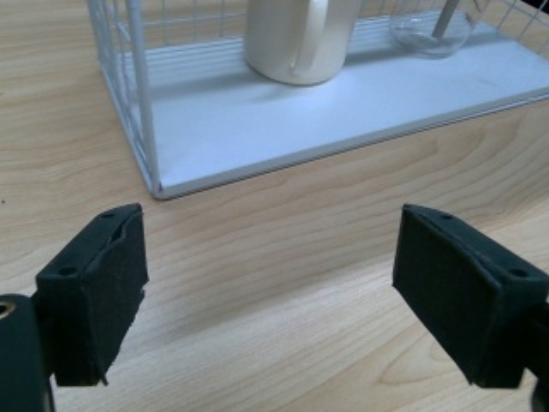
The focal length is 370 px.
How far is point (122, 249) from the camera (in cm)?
8.5
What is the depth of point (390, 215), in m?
0.240
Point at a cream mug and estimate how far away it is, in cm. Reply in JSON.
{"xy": [299, 38], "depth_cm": 23.8}
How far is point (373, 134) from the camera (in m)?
0.268
